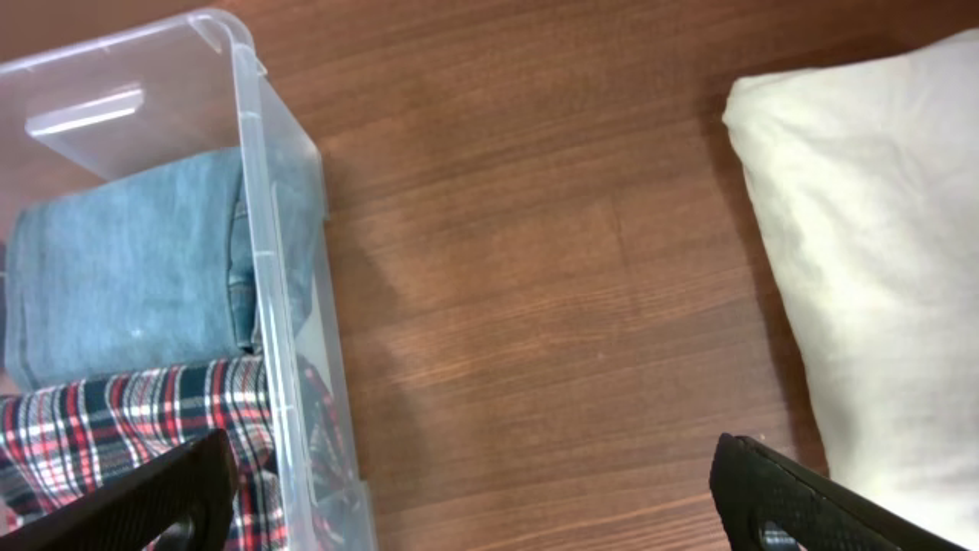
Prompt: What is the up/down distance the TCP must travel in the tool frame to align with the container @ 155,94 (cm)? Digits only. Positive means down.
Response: -4.4

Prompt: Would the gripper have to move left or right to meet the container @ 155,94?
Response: left

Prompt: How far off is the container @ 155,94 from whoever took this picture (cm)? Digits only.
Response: 32.7

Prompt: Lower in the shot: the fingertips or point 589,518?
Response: point 589,518

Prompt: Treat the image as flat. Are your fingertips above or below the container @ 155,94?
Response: below

